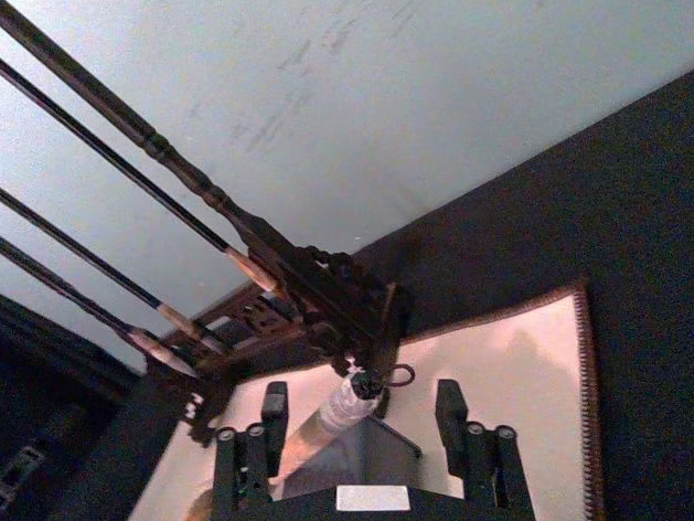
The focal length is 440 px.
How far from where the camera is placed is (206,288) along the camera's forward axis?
0.667 m

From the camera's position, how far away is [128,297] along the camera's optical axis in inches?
30.54

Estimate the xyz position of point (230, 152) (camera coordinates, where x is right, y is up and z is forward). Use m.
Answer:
(-0.121, 0.112, 0.448)

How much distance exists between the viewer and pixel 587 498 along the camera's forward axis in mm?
161

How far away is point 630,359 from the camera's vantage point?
0.611 ft

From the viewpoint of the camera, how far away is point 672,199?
220mm

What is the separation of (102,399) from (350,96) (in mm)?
986

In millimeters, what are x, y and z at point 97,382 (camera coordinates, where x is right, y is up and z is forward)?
(-583, -285, 1002)

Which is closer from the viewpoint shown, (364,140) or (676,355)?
(676,355)

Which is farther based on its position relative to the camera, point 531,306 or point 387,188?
point 387,188

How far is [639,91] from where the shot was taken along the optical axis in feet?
0.955

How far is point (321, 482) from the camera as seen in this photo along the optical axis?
20.4 centimetres

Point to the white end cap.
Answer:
[354,401]

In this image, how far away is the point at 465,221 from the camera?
35.9 cm

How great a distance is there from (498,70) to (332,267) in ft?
0.608

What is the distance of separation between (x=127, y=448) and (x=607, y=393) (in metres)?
0.698

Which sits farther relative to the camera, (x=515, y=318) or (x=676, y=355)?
(x=515, y=318)

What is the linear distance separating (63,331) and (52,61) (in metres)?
0.960
